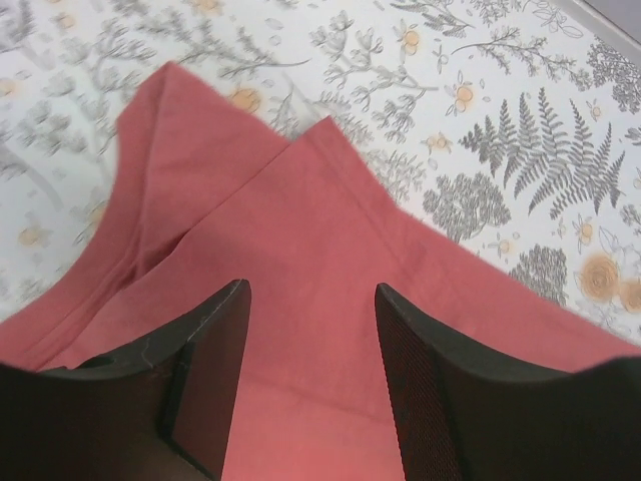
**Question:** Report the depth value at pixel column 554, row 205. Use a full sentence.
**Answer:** The depth of pixel column 554, row 205 is 316 mm.

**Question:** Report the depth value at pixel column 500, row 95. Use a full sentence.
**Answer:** The depth of pixel column 500, row 95 is 305 mm.

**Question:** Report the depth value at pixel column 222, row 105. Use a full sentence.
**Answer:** The depth of pixel column 222, row 105 is 252 mm.

